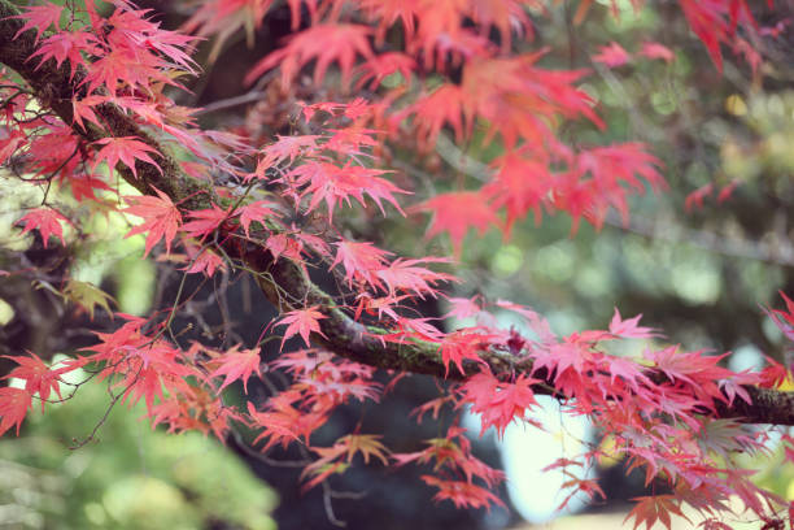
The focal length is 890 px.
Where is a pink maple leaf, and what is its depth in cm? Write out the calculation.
Pixel: (44, 224)
Edge pixels: (22, 217), (62, 229)
Size in the image = sqrt((62 - 22)**2 + (229 - 217)**2) = 42 px
Actual size ~ 3.9 cm
Distance = focal length * actual size / size in the image = 890 * 3.9 / 42 = 82.6 cm
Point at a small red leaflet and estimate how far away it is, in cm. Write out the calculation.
Pixel: (155, 218)
Edge pixels: (135, 196), (170, 251)
Size in the image = sqrt((170 - 135)**2 + (251 - 196)**2) = 65 px
Actual size ~ 5.0 cm
Distance = focal length * actual size / size in the image = 890 * 5.0 / 65 = 68.5 cm
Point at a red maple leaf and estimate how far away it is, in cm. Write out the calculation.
Pixel: (319, 50)
Edge pixels: (245, 77), (371, 31)
Size in the image = sqrt((371 - 245)**2 + (77 - 31)**2) = 134 px
Actual size ~ 7.6 cm
Distance = focal length * actual size / size in the image = 890 * 7.6 / 134 = 50.5 cm
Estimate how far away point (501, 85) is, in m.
0.480
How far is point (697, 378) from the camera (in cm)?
76.0
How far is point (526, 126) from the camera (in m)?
0.482
